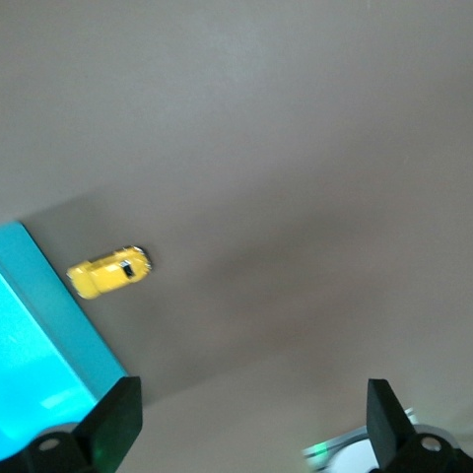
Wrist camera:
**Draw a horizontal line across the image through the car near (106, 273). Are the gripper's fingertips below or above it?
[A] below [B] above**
A

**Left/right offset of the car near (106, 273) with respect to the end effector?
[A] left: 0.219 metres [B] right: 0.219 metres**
A

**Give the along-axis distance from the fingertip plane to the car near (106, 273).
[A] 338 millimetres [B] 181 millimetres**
A

